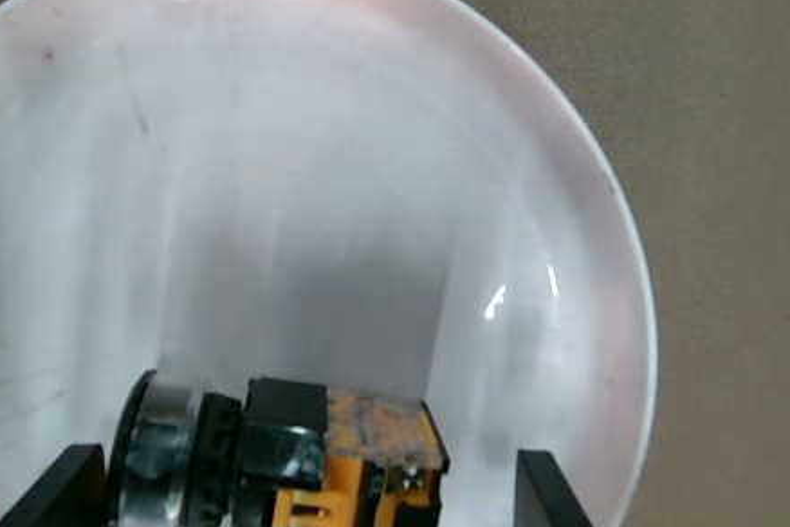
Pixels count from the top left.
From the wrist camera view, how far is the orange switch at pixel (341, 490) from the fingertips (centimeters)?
Around 2.6 centimeters

